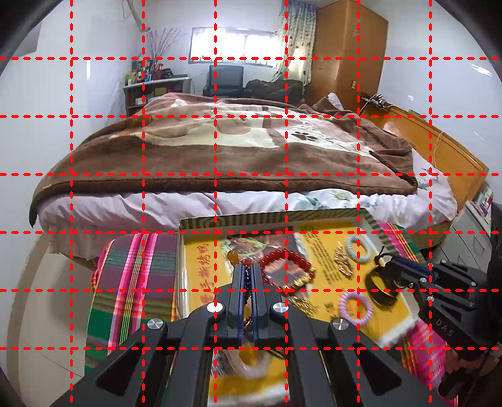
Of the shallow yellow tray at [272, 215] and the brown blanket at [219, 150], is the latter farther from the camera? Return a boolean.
True
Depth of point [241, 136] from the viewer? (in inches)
From where the picture was taken, point [241, 136] is about 28.2 inches away.
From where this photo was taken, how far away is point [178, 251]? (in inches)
The camera is separated from point [178, 251] by 8.5 inches.
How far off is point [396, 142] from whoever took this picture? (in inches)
Point [396, 142] lies at roughly 37.2 inches from the camera.
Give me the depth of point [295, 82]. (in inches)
From the look of it, point [295, 82] is 74.6 inches from the camera.
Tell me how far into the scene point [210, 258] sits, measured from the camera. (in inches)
The distance from the camera to point [210, 258] is 9.9 inches.
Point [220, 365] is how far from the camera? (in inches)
The depth at point [220, 365] is 6.0 inches.
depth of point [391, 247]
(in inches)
Relative to the camera, point [391, 247] sits at a depth of 10.3 inches.
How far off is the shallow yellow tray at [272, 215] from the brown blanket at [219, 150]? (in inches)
The actual distance between the brown blanket at [219, 150] and the shallow yellow tray at [272, 215] is close to 15.9 inches.
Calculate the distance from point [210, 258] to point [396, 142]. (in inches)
Point [210, 258] and point [396, 142] sit about 54.5 inches from each other.
